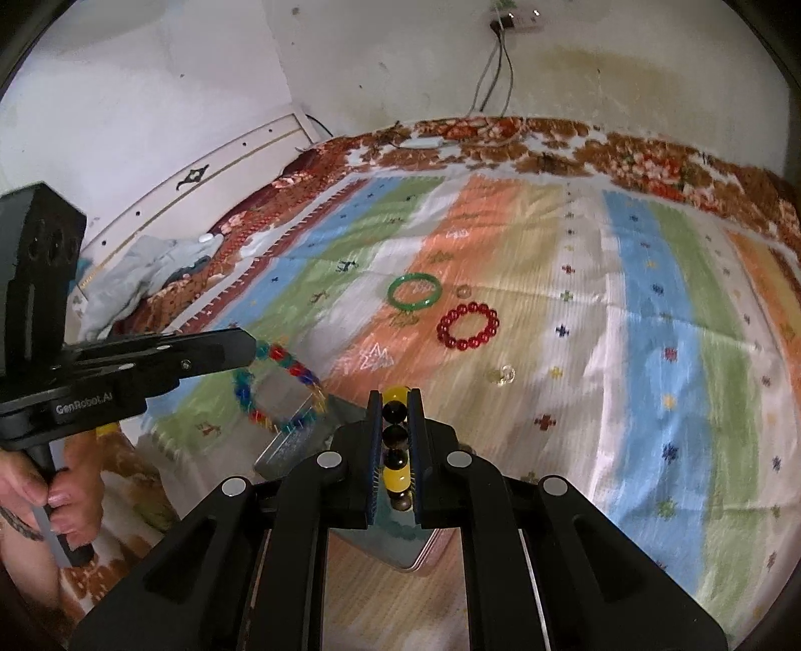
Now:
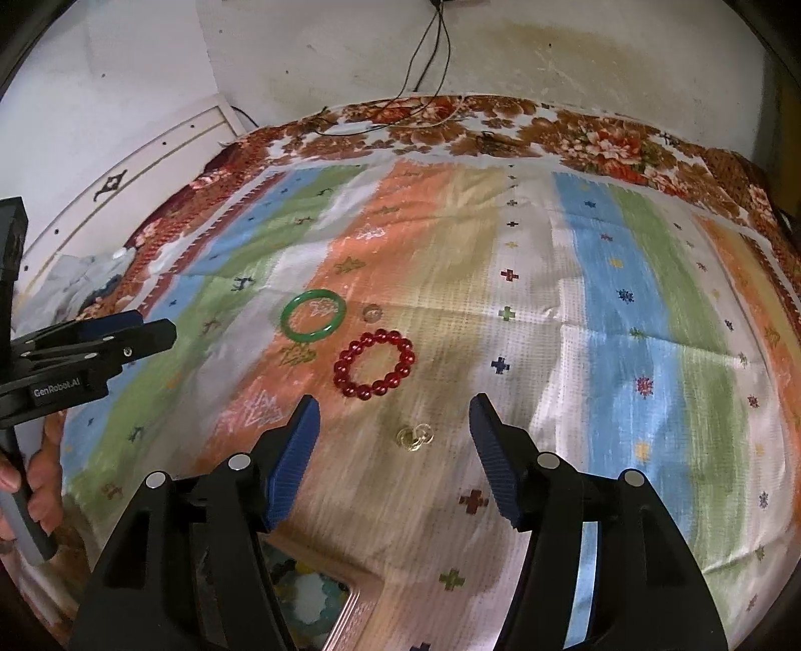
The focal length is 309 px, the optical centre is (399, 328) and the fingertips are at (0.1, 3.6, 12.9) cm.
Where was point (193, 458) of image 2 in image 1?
[309, 394]
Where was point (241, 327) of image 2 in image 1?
[349, 298]
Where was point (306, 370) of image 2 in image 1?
[412, 330]
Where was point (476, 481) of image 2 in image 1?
[546, 409]
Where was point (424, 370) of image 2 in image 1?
[506, 332]
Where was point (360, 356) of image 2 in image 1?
[456, 321]
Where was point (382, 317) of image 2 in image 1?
[472, 294]
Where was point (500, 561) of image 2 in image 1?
[566, 466]
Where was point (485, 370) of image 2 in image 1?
[551, 334]
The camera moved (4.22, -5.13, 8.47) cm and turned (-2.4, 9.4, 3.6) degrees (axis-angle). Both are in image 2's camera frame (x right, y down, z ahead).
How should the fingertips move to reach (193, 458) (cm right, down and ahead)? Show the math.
In image 1: (309, 394)
Lens distortion: too large to triangulate
Depth ≈ 21.6 cm
Right of the camera ≈ -18.7 cm
Down from the camera ≈ 11.9 cm
Offset = (right, down, depth) − fingertips = (-18.7, 11.9, 21.6) − (0.1, 3.6, 12.9) = (-18.8, 8.3, 8.7) cm
Between the fingers? no
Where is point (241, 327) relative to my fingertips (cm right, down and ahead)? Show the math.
In image 1: (349, 298)
Lens distortion: too large to triangulate
Depth ≈ 32.3 cm
Right of the camera ≈ -18.2 cm
Down from the camera ≈ -0.1 cm
Offset = (right, down, depth) − fingertips = (-18.2, -0.1, 32.3) − (0.1, 3.6, 12.9) = (-18.3, -3.7, 19.4) cm
Between the fingers? no
